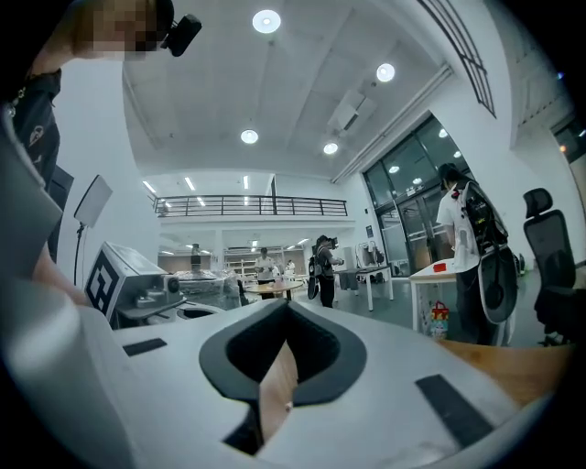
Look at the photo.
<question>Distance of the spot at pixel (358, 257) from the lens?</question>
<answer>4.829 meters.</answer>
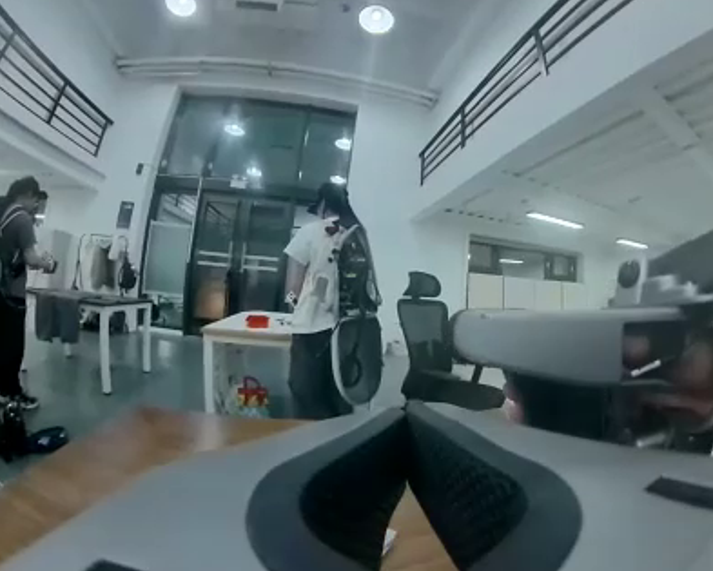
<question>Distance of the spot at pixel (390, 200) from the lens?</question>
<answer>4.607 meters.</answer>
